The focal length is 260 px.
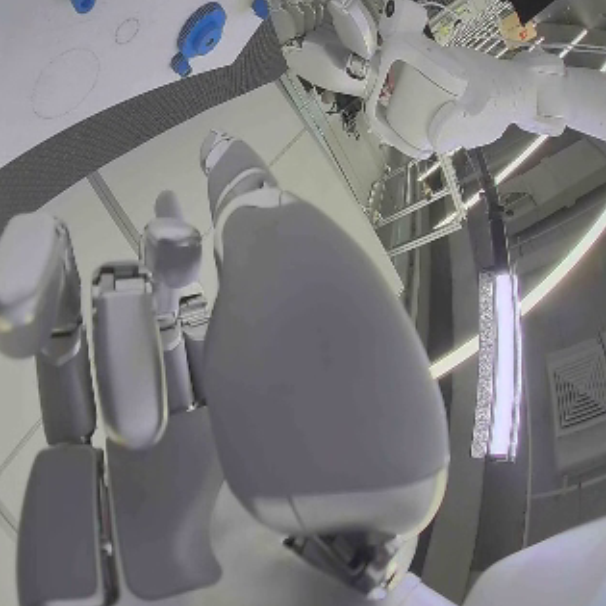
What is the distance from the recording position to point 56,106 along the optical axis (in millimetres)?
123

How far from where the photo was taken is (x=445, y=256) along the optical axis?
107.11 inches

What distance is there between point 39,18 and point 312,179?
119.9 cm

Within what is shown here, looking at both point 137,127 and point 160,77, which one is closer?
point 160,77

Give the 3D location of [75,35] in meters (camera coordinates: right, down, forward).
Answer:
(-0.149, -0.146, 0.089)

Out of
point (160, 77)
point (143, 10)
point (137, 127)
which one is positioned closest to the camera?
point (143, 10)

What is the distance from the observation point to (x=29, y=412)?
29.18 inches

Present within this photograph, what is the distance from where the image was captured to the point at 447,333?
8.159ft

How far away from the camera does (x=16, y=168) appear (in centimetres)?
13.0

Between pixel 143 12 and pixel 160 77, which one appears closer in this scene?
pixel 143 12

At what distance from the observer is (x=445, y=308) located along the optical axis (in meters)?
2.57

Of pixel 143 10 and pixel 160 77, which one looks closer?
pixel 143 10

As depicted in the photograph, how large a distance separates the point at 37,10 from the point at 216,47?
0.903 ft

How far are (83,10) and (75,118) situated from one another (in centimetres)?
15.1

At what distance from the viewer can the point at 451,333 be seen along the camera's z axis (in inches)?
96.82

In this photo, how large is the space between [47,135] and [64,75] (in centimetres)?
6.4

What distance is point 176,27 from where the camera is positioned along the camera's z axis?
0.18 metres

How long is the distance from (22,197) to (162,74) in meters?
0.21

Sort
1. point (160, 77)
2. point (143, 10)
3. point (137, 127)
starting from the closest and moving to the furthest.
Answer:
point (143, 10) < point (160, 77) < point (137, 127)

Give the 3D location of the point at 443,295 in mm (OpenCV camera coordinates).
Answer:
(1495, -20, 2624)

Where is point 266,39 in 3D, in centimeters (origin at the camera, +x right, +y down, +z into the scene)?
(-4.7, -38.7, 37.4)

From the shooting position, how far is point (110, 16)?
0.10 m

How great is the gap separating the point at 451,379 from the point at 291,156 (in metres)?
2.30
